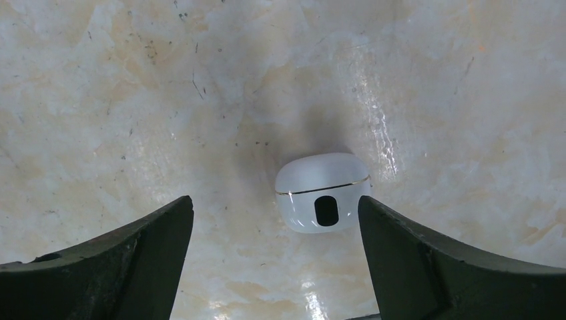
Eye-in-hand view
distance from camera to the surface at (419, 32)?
6.1 inches
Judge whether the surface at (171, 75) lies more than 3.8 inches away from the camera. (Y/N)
Y
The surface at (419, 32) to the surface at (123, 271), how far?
6.8 inches
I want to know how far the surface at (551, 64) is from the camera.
6.1 inches
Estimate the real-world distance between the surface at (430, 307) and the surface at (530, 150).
5.8 inches
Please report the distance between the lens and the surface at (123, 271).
3.2 inches
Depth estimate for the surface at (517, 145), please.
6.6 inches
